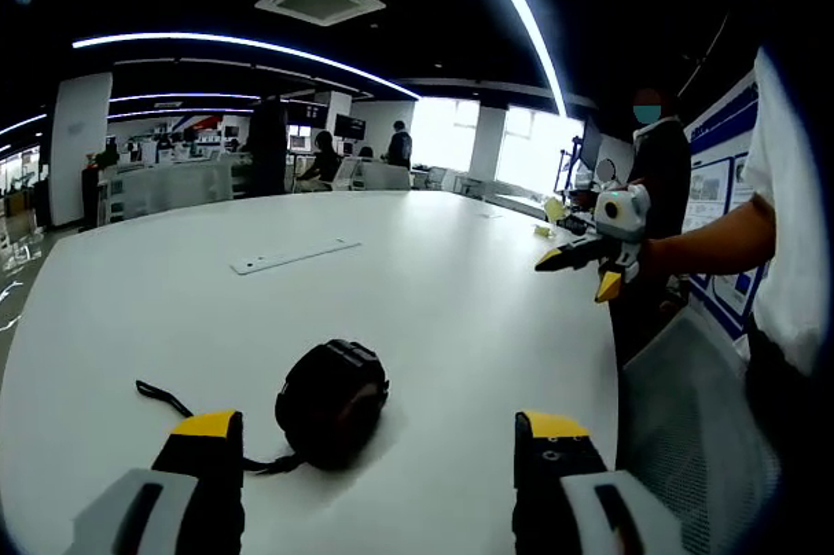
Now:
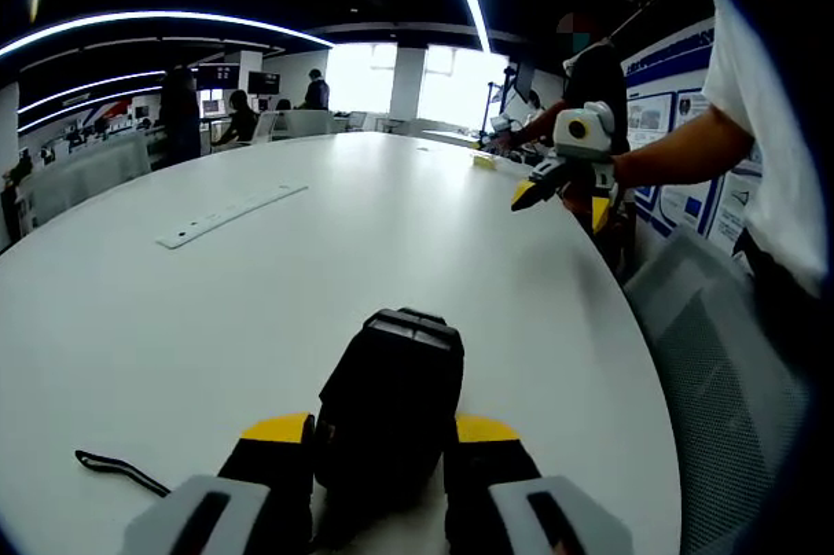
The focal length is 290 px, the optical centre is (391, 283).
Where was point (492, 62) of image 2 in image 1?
[568, 127]
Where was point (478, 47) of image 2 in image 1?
[555, 111]
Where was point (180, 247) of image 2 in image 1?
[248, 275]
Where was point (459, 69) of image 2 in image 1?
[537, 132]
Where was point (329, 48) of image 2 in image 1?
[414, 100]
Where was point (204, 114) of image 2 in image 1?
[290, 148]
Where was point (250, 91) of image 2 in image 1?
[336, 133]
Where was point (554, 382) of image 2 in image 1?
[497, 429]
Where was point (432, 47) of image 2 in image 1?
[512, 108]
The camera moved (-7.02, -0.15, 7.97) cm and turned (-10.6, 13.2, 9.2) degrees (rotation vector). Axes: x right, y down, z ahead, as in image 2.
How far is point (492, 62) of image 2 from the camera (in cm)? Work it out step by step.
In image 1: (568, 127)
Lens distortion: too large to triangulate
Depth ≈ 413.4 cm
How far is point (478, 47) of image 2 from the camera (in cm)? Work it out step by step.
In image 1: (555, 111)
Lens distortion: too large to triangulate
Depth ≈ 405.1 cm
